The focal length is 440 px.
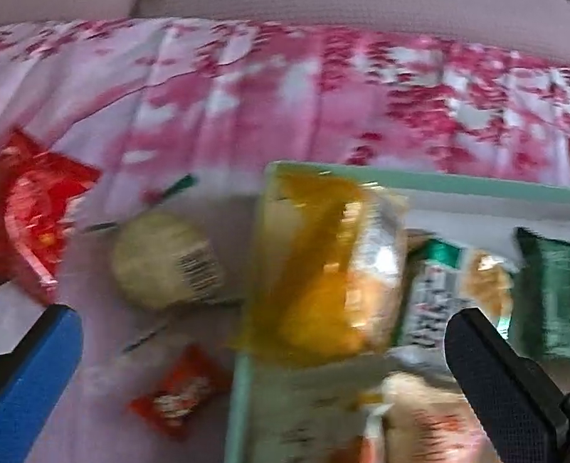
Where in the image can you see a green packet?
[551,298]

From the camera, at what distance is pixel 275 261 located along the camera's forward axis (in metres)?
0.194

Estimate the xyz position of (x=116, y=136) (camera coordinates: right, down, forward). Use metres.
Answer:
(-0.106, -0.058, 0.256)

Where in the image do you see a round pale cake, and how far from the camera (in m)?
[164,266], 0.197 m

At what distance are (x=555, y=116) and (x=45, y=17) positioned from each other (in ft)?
1.582

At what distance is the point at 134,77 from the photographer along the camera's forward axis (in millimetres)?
284

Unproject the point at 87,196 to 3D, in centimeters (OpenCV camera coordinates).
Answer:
(-11.3, -1.8, 23.3)

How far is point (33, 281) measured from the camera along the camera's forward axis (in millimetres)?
190

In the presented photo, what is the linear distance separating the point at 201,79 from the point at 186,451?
0.771ft

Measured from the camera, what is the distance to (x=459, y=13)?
0.363m

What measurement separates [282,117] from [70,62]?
17.1cm

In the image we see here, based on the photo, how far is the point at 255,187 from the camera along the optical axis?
24.4cm

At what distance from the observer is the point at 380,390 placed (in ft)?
0.501

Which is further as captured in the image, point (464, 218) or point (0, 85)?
point (0, 85)

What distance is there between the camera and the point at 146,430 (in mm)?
175

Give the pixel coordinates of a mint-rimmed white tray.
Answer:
[466,174]

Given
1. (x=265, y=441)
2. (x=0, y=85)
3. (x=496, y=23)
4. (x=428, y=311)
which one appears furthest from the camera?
(x=496, y=23)

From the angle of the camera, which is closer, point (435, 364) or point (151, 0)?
point (435, 364)

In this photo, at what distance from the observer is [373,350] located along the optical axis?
16.8 centimetres

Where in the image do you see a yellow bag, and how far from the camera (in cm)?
[324,262], 17.3 cm

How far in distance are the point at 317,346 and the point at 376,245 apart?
0.158 ft

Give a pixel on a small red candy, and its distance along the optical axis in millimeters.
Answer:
(178,400), 172 millimeters

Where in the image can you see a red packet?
(32, 212)
